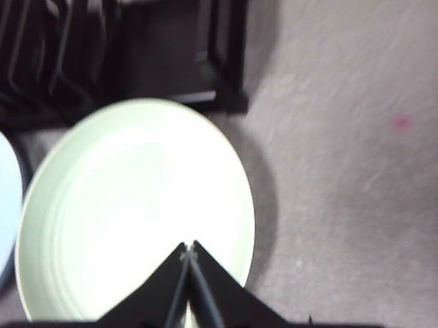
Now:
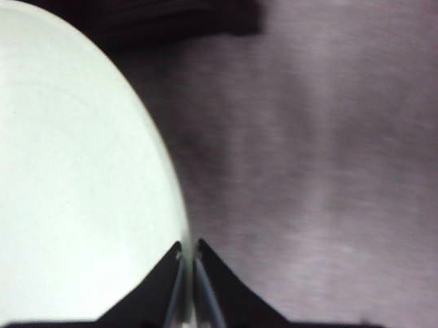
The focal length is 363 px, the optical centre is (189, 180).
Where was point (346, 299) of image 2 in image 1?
[299, 303]
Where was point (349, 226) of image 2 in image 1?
[302, 246]
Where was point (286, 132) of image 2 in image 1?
[260, 179]
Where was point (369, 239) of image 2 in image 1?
[316, 256]
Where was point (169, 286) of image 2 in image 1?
on the gripper
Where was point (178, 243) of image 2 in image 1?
on the gripper
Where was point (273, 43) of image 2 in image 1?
[254, 120]
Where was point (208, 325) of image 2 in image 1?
on the gripper
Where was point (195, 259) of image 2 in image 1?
on the gripper
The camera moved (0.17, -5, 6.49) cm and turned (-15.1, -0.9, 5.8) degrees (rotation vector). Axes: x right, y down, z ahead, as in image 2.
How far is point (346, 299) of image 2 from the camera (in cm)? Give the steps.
In image 1: (299, 303)
Lens distortion: small
Corrected for the turn = (299, 303) rotated by (15.1, 0.9, -5.8) degrees = (307, 192)
Parallax in y = 192 − 299 = -107 px
Pixels from centre = 192 − 180 = 12 px
Depth = (focal length × move down − pixels from centre × move ahead) / parallax = (363 × (-5) − 12 × 6.49) / (-107) = (-1815 − 77.88) / (-107) = -1892.88 / (-107) = 17.7 cm
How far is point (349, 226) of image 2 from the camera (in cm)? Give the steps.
In image 1: (302, 246)
Lens distortion: small
Corrected for the turn = (302, 246) rotated by (15.1, 0.9, -5.8) degrees = (309, 138)
Parallax in y = 138 − 226 = -88 px
Pixels from centre = 138 − 180 = -42 px
Depth = (focal length × move down − pixels from centre × move ahead) / parallax = (363 × (-5) − (-42) × 6.49) / (-88) = (-1815 − (-272.58)) / (-88) = -1542.42 / (-88) = 17.5 cm
